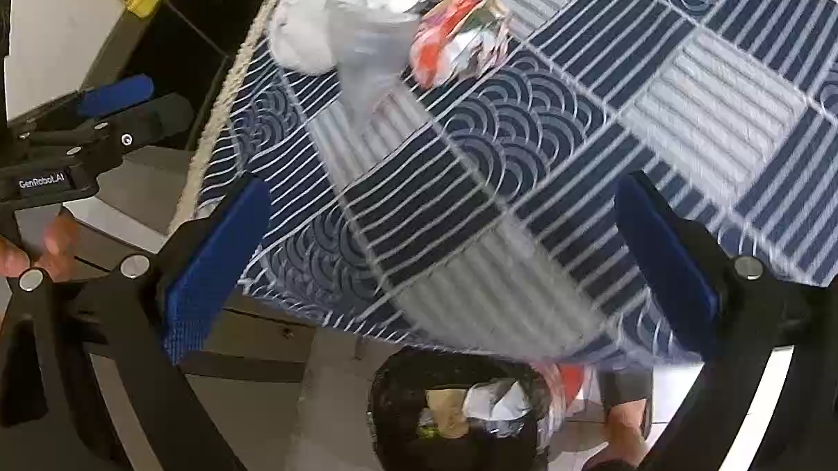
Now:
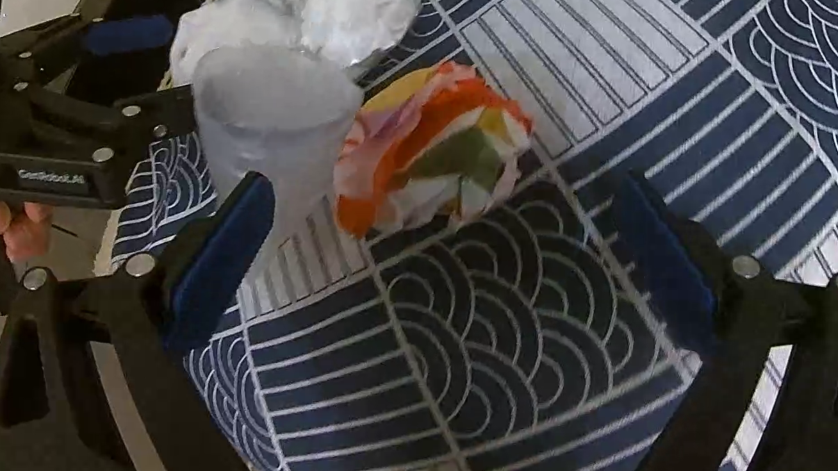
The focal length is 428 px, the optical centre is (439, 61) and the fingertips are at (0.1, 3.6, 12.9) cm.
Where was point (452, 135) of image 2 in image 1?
[474, 11]
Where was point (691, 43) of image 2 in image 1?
out of view
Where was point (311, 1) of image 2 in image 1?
out of view
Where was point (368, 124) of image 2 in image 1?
[429, 20]
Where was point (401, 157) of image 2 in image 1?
[449, 26]
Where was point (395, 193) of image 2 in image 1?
[448, 45]
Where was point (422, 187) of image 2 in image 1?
[462, 38]
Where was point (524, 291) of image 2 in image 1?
[524, 103]
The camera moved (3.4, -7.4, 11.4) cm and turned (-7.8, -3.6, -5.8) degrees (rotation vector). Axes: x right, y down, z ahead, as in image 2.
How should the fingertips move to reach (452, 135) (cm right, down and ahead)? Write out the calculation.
In image 1: (474, 11)
Lens distortion: small
With the camera's turn undone = (474, 11) rotated by (7.8, 3.6, 5.8) degrees = (511, -45)
Parallax in y = -45 - 135 = -180 px
Pixels from centre = -45 - 61 = -106 px
Depth = (focal length * move down - pixels from centre * move ahead) / parallax = (428 * (-7.4) - (-106) * 11.4) / (-180) = (-3167.2 - (-1208.4)) / (-180) = -1958.8 / (-180) = 10.9 cm
Right of the camera = (x - centre x) * depth / focal length = (452 - 439) * 10.9 / 428 = 0.3 cm
Down from the camera = (y - centre y) * depth / focal length = (135 - 61) * 10.9 / 428 = 1.9 cm
Offset = (right, down, depth) - fingertips = (0.3, 1.9, 10.9) - (0.1, 3.6, 12.9) = (0.2, -1.7, -2.0) cm
Between the fingers? no
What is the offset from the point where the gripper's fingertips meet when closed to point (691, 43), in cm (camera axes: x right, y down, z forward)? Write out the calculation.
In image 1: out of view, so can't triangulate
Estimated depth: about 13.3 cm
Right of the camera: about 9.0 cm
Down from the camera: about -0.6 cm
Offset = (right, down, depth) - fingertips = (9.0, -0.6, 13.3) - (0.1, 3.6, 12.9) = (8.9, -4.2, 0.4) cm
Between the fingers? no
